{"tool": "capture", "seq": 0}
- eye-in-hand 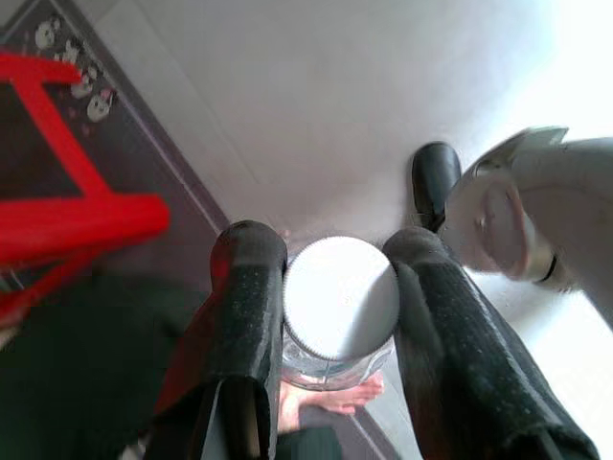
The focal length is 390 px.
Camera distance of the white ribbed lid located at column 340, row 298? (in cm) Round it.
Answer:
8 cm
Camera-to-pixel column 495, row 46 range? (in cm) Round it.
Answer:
54 cm
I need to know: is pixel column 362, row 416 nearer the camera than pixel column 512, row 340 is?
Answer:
nope
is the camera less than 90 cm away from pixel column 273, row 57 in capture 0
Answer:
yep
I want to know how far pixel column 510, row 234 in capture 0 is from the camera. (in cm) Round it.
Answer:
26 cm
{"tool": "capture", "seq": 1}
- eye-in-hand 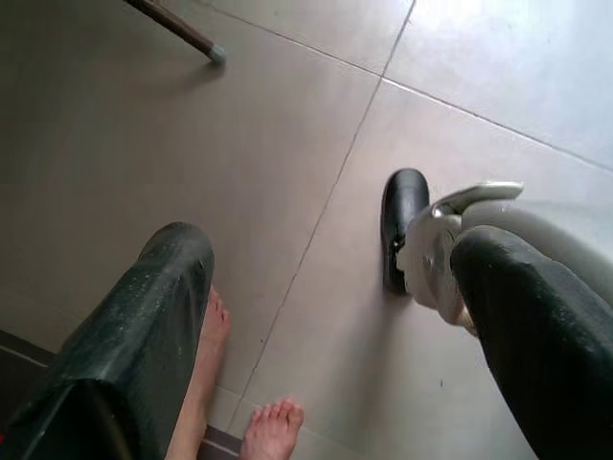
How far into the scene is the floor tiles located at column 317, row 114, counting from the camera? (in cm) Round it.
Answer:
63 cm
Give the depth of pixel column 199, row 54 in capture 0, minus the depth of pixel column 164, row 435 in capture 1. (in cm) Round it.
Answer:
56 cm
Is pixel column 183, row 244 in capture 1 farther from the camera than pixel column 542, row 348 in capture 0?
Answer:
nope
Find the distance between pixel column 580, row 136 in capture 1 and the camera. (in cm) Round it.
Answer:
59 cm
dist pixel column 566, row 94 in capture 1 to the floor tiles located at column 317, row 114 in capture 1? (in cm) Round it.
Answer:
38 cm
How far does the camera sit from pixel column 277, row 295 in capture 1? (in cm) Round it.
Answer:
66 cm
